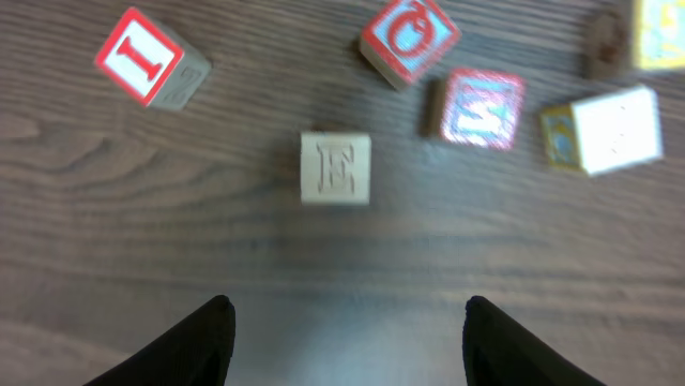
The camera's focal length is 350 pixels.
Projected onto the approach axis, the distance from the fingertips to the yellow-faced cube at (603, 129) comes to 70 mm.
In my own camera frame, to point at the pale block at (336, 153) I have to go up.
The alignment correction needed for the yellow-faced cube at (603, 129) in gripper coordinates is 108 mm to the right and 33 mm up.
